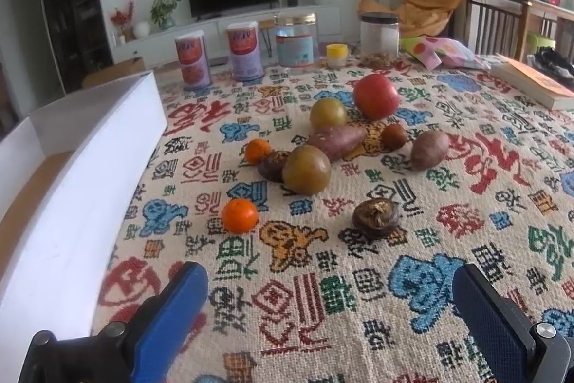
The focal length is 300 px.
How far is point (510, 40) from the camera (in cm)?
171.5
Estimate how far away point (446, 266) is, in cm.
22.9
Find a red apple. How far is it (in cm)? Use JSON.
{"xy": [376, 96], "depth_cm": 39.0}
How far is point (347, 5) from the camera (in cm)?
265.7
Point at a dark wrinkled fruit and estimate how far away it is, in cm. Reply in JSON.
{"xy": [376, 218], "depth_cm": 24.5}
